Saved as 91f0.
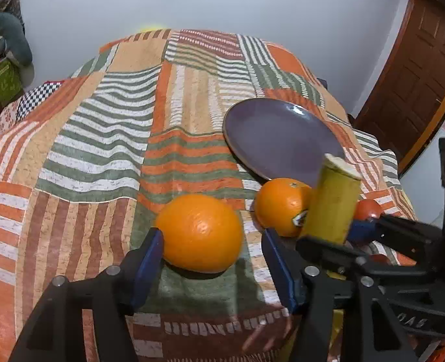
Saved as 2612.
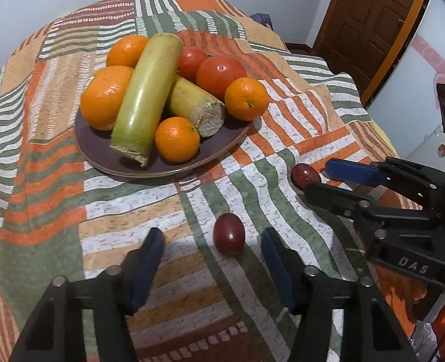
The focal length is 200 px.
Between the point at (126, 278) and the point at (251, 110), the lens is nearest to the point at (126, 278).
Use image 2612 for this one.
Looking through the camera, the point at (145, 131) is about 13 cm away.
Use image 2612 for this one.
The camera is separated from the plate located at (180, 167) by 14 cm.
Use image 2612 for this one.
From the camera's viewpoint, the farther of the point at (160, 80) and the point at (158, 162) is the point at (158, 162).
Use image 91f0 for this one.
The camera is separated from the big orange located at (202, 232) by 12 cm.
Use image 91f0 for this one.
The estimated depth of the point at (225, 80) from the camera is 38 cm.
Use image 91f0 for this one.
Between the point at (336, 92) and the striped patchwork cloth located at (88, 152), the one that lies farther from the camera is the point at (336, 92).
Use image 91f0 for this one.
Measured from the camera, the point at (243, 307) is 13 cm away.
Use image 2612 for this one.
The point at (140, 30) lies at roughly 27 cm from the camera.
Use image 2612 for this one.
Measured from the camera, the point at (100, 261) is 11 cm away.
